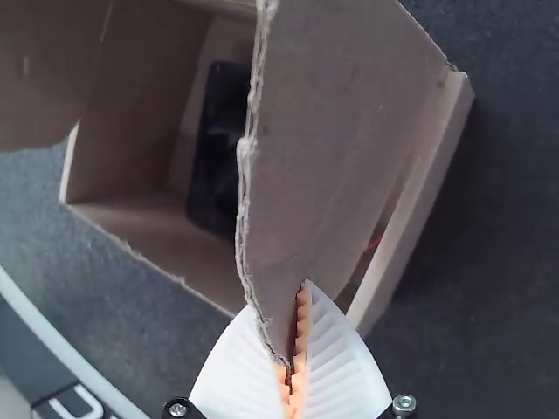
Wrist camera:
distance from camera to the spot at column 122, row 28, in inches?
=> 8.8
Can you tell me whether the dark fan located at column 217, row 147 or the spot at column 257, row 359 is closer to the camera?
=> spot at column 257, row 359
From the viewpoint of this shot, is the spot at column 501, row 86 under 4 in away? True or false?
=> False.
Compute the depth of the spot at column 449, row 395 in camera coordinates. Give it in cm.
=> 25.5
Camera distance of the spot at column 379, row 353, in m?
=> 0.271
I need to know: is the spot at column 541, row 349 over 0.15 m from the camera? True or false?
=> True.
